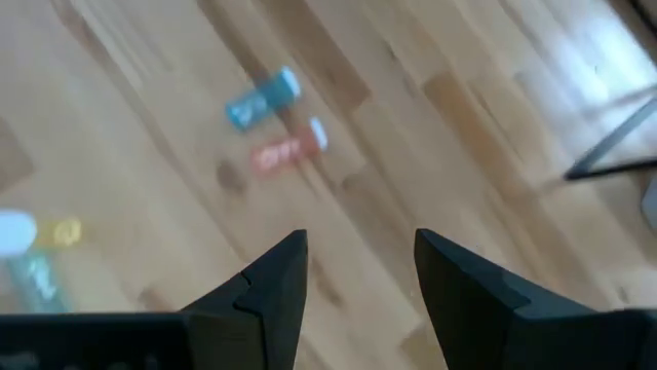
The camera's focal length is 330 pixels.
Under the rule 'ignore the white cap seen at (16, 220) unless it is the farther of it and the pink bottle seen at (291, 149) from the lens', is the white cap seen at (16, 220) ignored?
Answer: yes
After an up-down flip of the picture, where would the pink bottle seen at (291, 149) sit relative to the white cap seen at (16, 220): right or left?
Answer: right
Suppose the image were accidentally flipped horizontally. Would the pink bottle seen at (291, 149) then show up to the left or right of the white cap seen at (16, 220)?
Answer: left
To stretch a string straight from the camera to one object, which needs the shorter string, the white cap seen at (16, 220) or the pink bottle seen at (291, 149)?
Answer: the white cap
